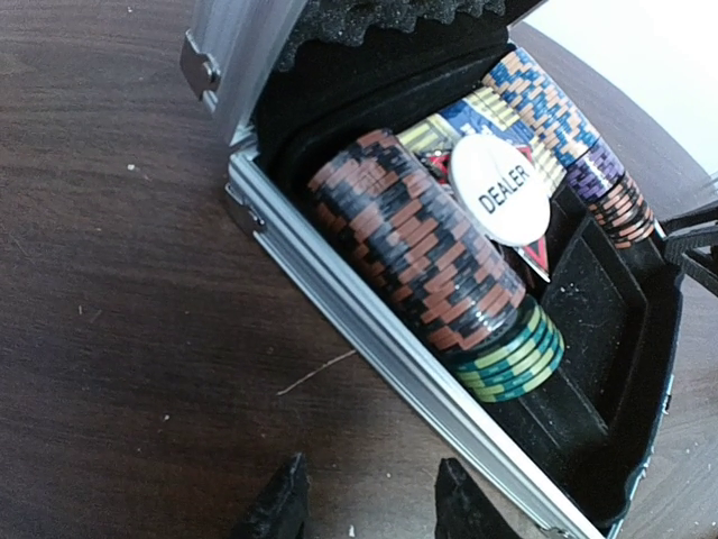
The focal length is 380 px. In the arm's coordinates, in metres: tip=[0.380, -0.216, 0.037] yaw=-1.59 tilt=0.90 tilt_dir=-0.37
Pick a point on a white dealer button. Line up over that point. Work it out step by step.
White dealer button: at (500, 188)
Spot straight below the gripper: (341, 467)
Gap right in the image ≈ 0.042 m
Gap up in the image ≈ 0.094 m
Image right, in the arm's axes = (cos(yaw), sin(yaw)) = (cos(-1.59), sin(-1.59)) = (-0.019, -1.000)
Image up, in the arm's axes = (-sin(yaw), cos(yaw)) = (1.000, -0.019)
Move = gap right × image right + gap up × image up = 0.042 × (-0.019, -1.000) + 0.094 × (1.000, -0.019) = (0.093, -0.044) m
Target = tip + move = (0.380, -0.216) + (0.093, -0.044) = (0.473, -0.260) m
Distance to move = √(0.093² + (-0.044)²) = 0.103 m
Already lined up (within 0.02 m)? 0.103 ≥ 0.02, so no
